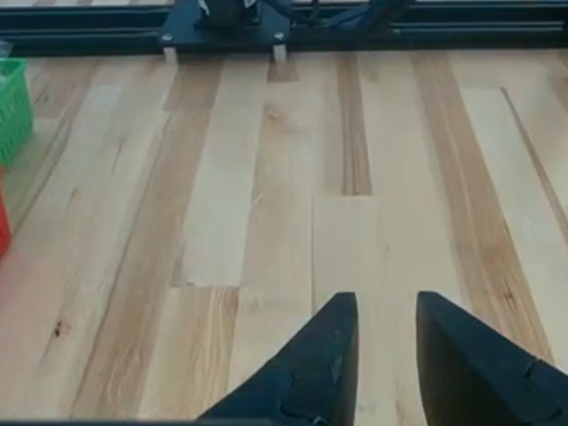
Q1. How far off is pixel (94, 236) from whoever took this picture?
A1. About 367 mm.

Q2. So how far away from us is pixel (397, 112) in this picture?
A2. About 445 mm.

Q3. pixel (396, 326) or pixel (39, 154) nearer to camera
A3. Pixel (396, 326).

Q4. Let me know the depth of pixel (449, 176).
A4. About 380 mm.

Q5. How far does the camera sit from pixel (160, 349)?
A5. About 299 mm.

